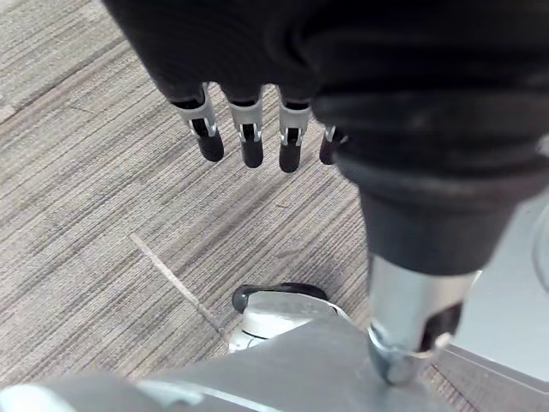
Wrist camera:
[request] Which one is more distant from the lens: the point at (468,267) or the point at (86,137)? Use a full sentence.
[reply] Out of the point at (468,267) and the point at (86,137), the one further from the camera is the point at (86,137).
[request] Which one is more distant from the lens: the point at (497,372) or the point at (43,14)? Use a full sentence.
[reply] Out of the point at (497,372) and the point at (43,14), the one further from the camera is the point at (43,14).
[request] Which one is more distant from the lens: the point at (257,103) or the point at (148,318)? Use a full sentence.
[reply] Out of the point at (257,103) and the point at (148,318), the one further from the camera is the point at (148,318).
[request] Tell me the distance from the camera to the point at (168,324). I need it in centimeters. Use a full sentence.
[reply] Seen from the camera, the point at (168,324) lies at a depth of 47.6 centimetres.
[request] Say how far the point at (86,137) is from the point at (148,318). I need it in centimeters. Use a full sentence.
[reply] The distance separating the point at (86,137) and the point at (148,318) is roughly 36.1 centimetres.
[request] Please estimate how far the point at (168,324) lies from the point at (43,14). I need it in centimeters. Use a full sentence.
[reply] The actual distance between the point at (168,324) and the point at (43,14) is close to 66.2 centimetres.
